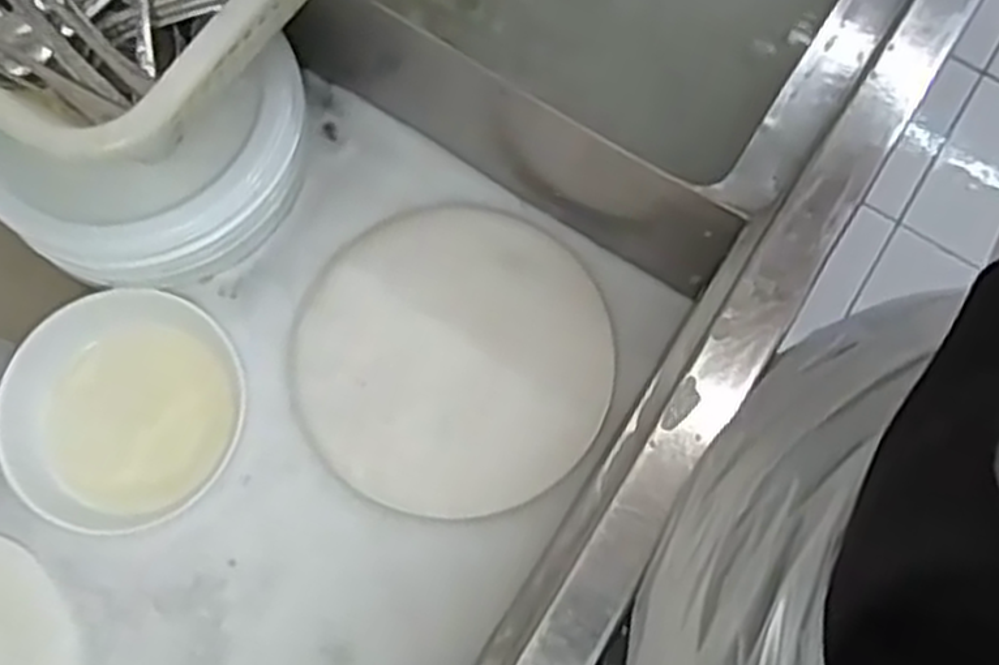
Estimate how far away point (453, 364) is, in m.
0.72
